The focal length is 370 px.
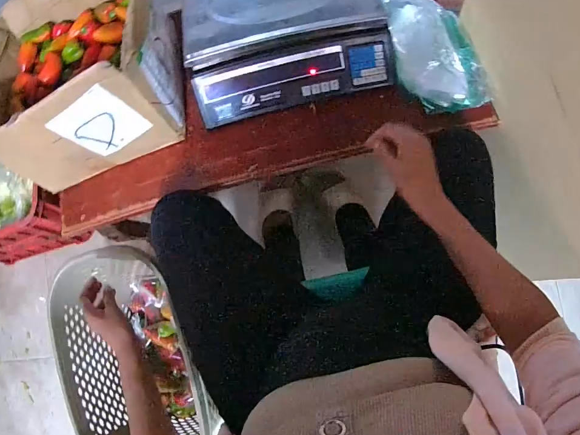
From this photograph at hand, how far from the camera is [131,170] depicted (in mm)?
639

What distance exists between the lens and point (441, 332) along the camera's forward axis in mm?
366

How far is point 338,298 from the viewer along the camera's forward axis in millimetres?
514

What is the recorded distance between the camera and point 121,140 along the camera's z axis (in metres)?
0.554

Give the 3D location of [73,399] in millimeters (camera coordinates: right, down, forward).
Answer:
(-454, 362, 601)

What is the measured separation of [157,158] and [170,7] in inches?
10.88

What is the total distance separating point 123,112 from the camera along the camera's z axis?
1.644 feet

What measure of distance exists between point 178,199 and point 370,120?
354 mm

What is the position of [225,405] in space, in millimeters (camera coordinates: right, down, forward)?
(-99, 270, 486)

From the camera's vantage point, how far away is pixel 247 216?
98.6 centimetres

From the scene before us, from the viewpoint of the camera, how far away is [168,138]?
623mm

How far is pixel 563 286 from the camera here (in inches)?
35.73

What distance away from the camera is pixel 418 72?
600 mm

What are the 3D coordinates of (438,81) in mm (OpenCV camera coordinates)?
(260, -246, 596)
